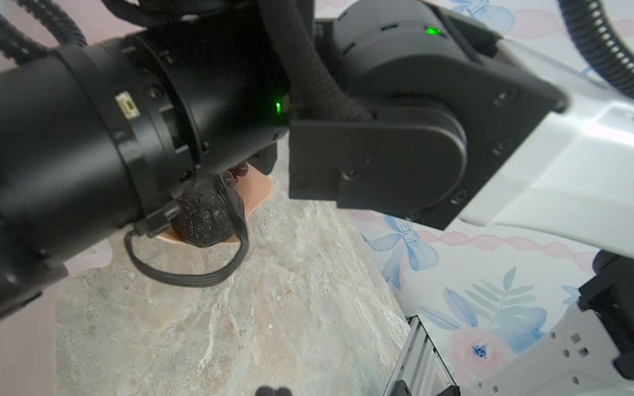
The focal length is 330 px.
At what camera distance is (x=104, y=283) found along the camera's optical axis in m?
0.26

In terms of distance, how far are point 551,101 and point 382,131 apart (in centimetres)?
5.6

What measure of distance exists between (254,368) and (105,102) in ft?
1.05

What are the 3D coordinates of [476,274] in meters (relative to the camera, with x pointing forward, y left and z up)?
(0.700, -0.315, -0.147)

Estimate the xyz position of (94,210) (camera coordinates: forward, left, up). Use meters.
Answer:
(0.091, 0.067, -0.004)

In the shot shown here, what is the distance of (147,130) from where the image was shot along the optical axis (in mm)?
98

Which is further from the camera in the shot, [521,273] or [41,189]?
[521,273]

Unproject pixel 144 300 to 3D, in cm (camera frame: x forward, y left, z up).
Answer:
(28.1, 15.7, -8.8)

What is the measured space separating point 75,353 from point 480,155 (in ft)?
0.92

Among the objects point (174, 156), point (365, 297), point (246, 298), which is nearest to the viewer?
point (174, 156)

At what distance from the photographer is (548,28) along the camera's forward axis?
0.60m

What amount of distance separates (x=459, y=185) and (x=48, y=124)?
134 millimetres

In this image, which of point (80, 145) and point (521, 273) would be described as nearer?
point (80, 145)

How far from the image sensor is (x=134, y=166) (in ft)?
0.31

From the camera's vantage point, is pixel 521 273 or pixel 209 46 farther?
pixel 521 273

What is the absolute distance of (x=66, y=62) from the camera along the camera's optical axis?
0.09 meters

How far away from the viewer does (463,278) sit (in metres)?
0.71

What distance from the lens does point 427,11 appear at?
0.13 meters

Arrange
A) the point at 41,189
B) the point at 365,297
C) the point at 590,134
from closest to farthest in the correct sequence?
the point at 41,189 → the point at 590,134 → the point at 365,297

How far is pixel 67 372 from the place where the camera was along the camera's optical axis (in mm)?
211

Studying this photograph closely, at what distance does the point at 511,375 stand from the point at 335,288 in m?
0.27

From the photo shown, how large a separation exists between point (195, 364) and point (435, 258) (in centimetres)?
56.9

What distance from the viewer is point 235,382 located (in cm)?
31.6
